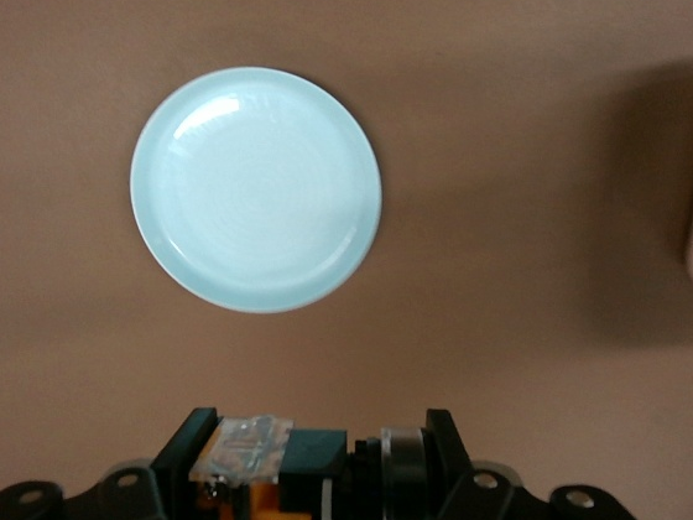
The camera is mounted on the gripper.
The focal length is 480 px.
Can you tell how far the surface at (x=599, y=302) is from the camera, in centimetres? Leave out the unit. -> 43.6
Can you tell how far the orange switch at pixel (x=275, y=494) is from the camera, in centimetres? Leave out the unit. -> 11.9
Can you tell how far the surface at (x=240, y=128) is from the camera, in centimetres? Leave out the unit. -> 35.8
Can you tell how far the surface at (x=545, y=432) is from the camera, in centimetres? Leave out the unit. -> 48.1
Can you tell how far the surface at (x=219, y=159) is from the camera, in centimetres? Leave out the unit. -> 36.4
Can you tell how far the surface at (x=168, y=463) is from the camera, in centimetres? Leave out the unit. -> 12.1
